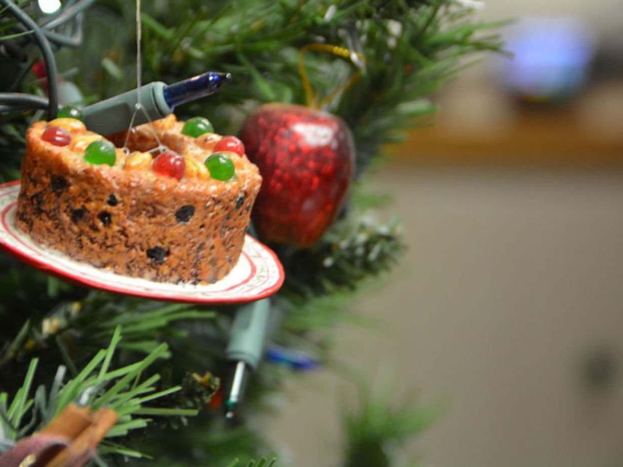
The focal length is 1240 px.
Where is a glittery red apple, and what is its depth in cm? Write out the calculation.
Pixel: (298, 171)
Edge pixels: (297, 105), (298, 246)
Span in pixels = sqrt((298 - 297)^2 + (246 - 105)^2) = 141 px
Actual span ≈ 4.0 cm
Depth = focal length * actual span / span in pixels = 1240 * 4.0 / 141 = 35.2 cm
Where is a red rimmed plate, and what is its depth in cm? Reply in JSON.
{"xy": [55, 263], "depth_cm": 29.1}
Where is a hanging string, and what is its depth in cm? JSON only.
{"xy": [138, 41], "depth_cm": 30.9}
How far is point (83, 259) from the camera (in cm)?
29.9
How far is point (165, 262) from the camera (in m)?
0.30
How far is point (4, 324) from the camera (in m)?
0.41
